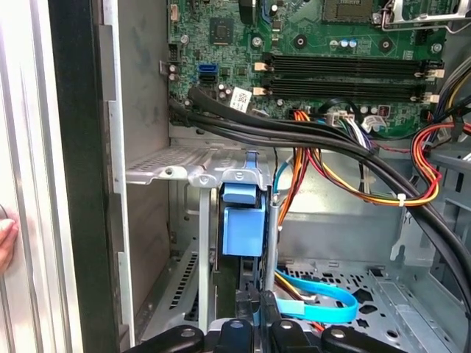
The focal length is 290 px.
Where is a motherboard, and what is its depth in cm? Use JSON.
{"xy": [287, 54], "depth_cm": 26.4}
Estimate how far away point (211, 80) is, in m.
0.269
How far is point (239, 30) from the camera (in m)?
0.263
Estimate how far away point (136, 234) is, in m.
0.224
